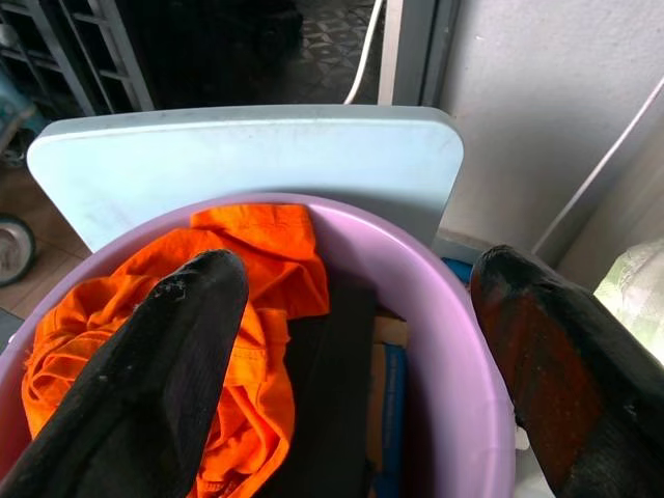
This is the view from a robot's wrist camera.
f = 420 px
> What's the camera's distance to the spot at column 503, row 438?
about 233 millimeters
> What's the camera's distance to the spot at column 541, row 332?
about 72 millimeters
> What's the camera's distance to the spot at column 344, row 361?
about 316 millimeters
> What's the camera's distance to the spot at column 24, row 412?
about 244 millimeters
> What's the camera's distance to the spot at column 357, row 285?
about 360 millimeters
> What's the camera's distance to the spot at column 119, row 62?
about 956 millimeters
> I need the actual distance from the spot at column 436, row 472 to the spot at column 357, row 285, not the on-screen one.
about 151 millimeters
> distance from camera to the spot at column 436, row 472?
about 294 millimeters
